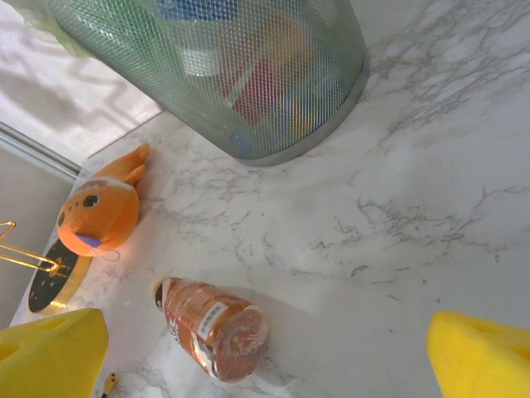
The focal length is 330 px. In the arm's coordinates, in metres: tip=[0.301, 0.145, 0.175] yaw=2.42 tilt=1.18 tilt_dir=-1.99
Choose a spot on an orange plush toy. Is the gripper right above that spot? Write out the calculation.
Orange plush toy: at (99, 211)
Where the gripper would land: (421, 391)
Error right in the image ≈ -0.331 m
Error up in the image ≈ 0.219 m
Image right, in the arm's axes = (cos(yaw), sin(yaw)) = (cos(2.42), sin(2.42)) = (-0.751, 0.661)
Image up, in the arm's axes = (-sin(yaw), cos(yaw)) = (-0.661, -0.751)
Move = error right · image right + error up · image up = -0.331 · (-0.751, 0.661) + 0.219 · (-0.661, -0.751) = (0.104, -0.383) m
Target = tip + move = (0.301, 0.145) + (0.104, -0.383) = (0.405, -0.238) m
Length of the move = √(0.104² + (-0.383)²) = 0.397 m
Lined up (within 0.02 m)? 0.397 ≥ 0.02, so no
